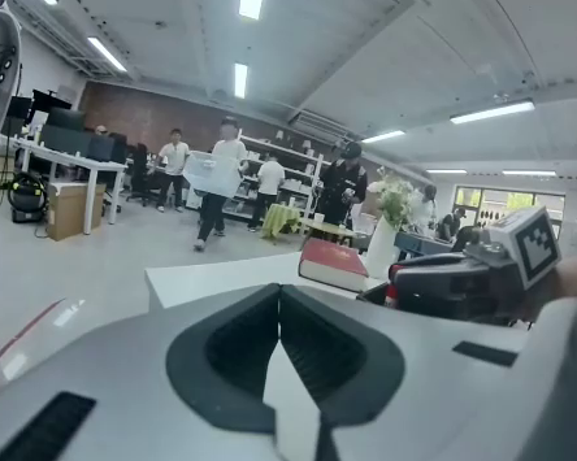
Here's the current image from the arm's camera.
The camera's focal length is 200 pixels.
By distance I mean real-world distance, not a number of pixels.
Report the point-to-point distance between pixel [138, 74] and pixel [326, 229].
17.0 ft
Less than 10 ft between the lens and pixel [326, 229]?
yes
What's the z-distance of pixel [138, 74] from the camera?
9.2 ft
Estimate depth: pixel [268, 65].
8.0 ft
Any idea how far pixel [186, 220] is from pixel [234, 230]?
2.8 ft
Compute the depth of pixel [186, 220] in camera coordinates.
10.3 ft
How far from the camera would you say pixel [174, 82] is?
10.5 ft
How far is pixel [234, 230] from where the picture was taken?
11.2 ft
